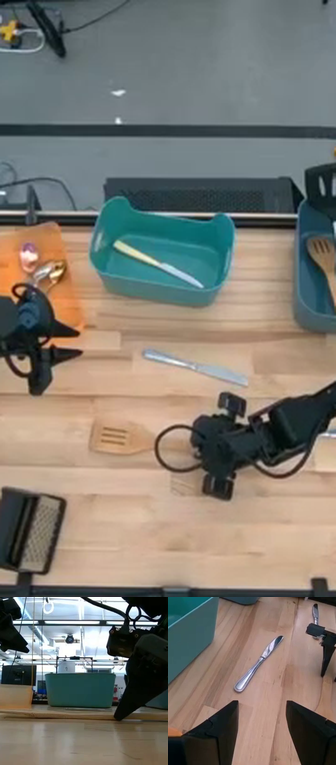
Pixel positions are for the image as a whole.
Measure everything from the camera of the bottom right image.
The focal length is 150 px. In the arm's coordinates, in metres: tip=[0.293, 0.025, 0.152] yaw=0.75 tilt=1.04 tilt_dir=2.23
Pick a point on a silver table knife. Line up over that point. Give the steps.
Silver table knife: at (257, 664)
Going straight down, the gripper lands at: (242, 758)
Gap right in the image ≈ 0.027 m
Gap up in the image ≈ 0.188 m
Image right, in the arm's axes = (cos(yaw), sin(yaw)) = (cos(0.75), sin(0.75)) = (0.732, 0.682)
Image up, in the arm's axes = (-sin(yaw), cos(yaw)) = (-0.682, 0.732)
Move = gap right × image right + gap up × image up = 0.027 × (0.732, 0.682) + 0.188 × (-0.682, 0.732) = (-0.108, 0.156) m
New position = tip + move = (0.293, 0.025) + (-0.108, 0.156) = (0.185, 0.181) m
Distance to move = √((-0.108)² + 0.156²) = 0.190 m
Lined up to begin with (within 0.02 m)? 0.190 ≥ 0.02, so no
